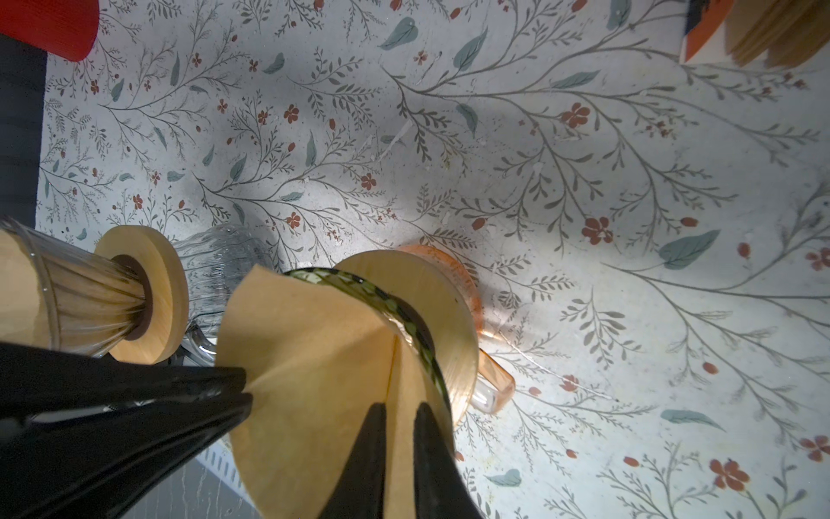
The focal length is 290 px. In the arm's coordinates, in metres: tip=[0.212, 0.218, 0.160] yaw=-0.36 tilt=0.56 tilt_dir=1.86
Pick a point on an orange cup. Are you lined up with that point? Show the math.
Orange cup: at (494, 390)
Going straight down, the gripper lands at: (435, 359)
Offset right in the image ≈ 0.026 m
Offset up in the image ≈ -0.027 m
Image right, in the arm's axes = (cos(yaw), sin(yaw)) = (cos(-0.36), sin(-0.36)) = (0.936, -0.352)
Image up, in the arm's axes = (-sin(yaw), cos(yaw)) = (0.352, 0.936)
Move = offset right * image right + offset up * image up = 0.026 * (0.936, -0.352) + (-0.027) * (0.352, 0.936) = (0.015, -0.034) m
New position = tip + move = (0.212, 0.218) + (0.015, -0.034) = (0.227, 0.184) m
Distance to move = sqrt(0.015^2 + (-0.034)^2) = 0.037 m
Lined up (within 0.02 m)? 0.037 >= 0.02, so no
